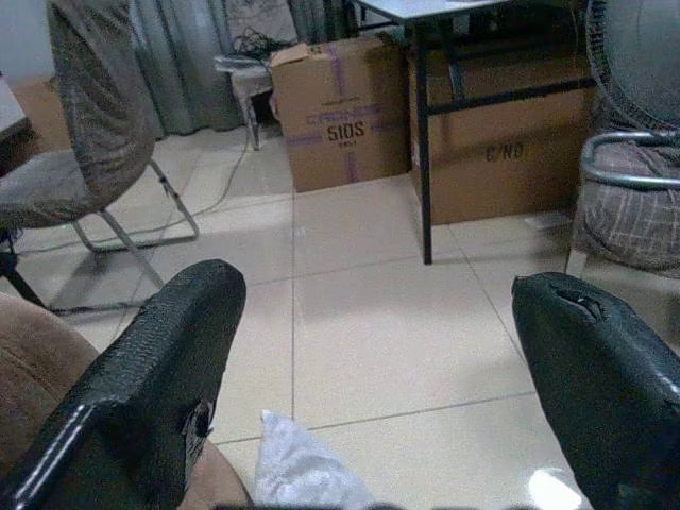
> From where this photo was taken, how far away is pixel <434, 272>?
The camera is separated from pixel <434, 272> by 128.8 cm.
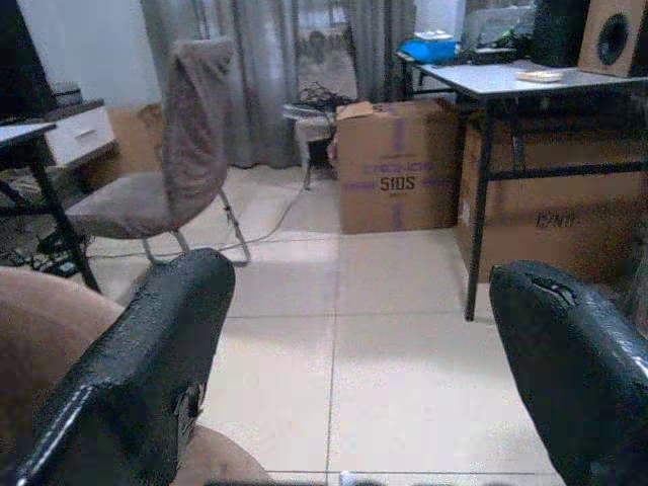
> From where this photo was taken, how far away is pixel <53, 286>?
The camera is separated from pixel <53, 286> by 51.8 cm.
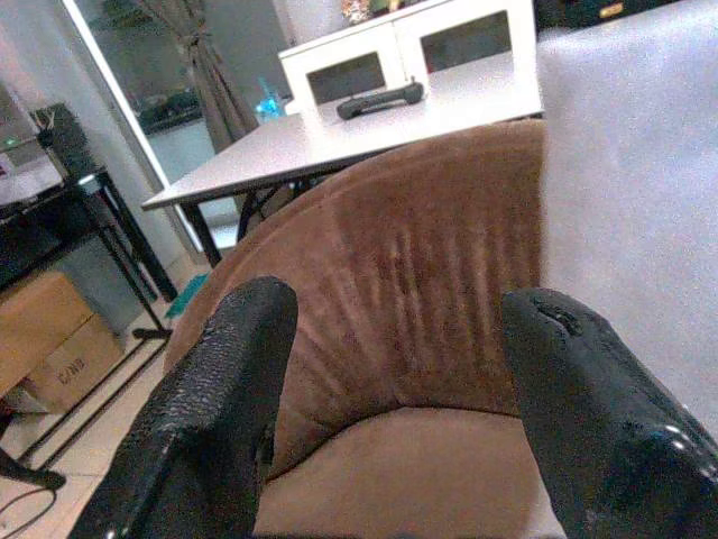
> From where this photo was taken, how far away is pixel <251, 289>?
The camera is separated from pixel <251, 289> by 9.1 cm.
